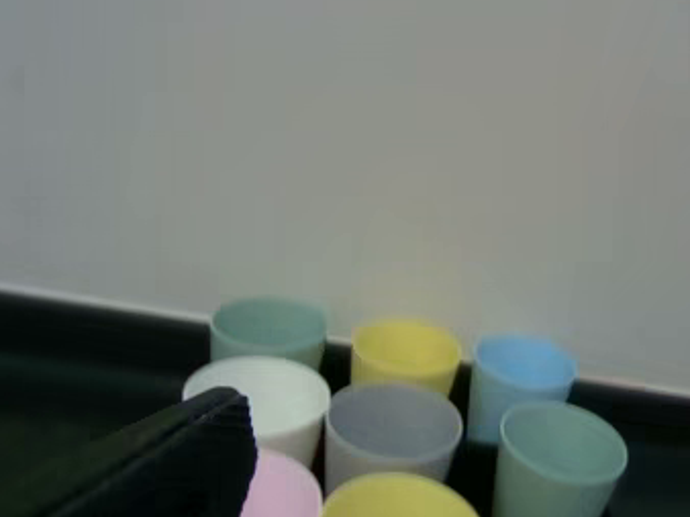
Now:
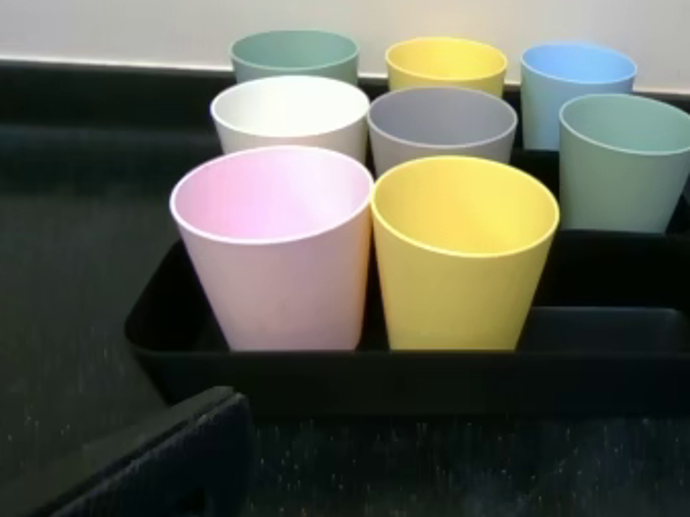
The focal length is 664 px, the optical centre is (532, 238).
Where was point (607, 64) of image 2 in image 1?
[550, 367]
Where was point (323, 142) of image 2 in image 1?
[281, 444]
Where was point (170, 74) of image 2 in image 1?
[148, 320]
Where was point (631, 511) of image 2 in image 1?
out of view
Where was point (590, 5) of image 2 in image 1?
[541, 301]
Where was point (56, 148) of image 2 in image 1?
[18, 381]
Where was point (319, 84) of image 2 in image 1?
[286, 373]
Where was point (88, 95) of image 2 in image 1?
[64, 330]
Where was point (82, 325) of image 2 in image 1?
out of view
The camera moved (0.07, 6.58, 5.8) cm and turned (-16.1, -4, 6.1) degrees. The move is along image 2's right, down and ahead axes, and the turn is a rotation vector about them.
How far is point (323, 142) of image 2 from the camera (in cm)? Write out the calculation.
Match in image 1: (281, 444)
Lens distortion: small
Without the rotation = (281, 444) rotated by (16.1, 4, -6.1) degrees = (356, 270)
Parallax in y = 270 - 142 = 128 px
Pixels from centre = 270 - 238 = 32 px
Depth = (focal length * move down - pixels from centre * move ahead) / parallax = (664 * 6.58 - 32 * 5.8) / 128 = (4369.12 - 185.6) / 128 = 4183.52 / 128 = 32.7 cm
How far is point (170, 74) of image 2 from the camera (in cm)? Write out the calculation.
Match in image 1: (148, 320)
Lens distortion: small
Without the rotation = (148, 320) rotated by (16.1, 4, -6.1) degrees = (209, 170)
Parallax in y = 170 - 74 = 96 px
Pixels from centre = 170 - 238 = -68 px
Depth = (focal length * move down - pixels from centre * move ahead) / parallax = (664 * 6.58 - (-68) * 5.8) / 96 = (4369.12 - (-394.4)) / 96 = 4763.52 / 96 = 49.6 cm
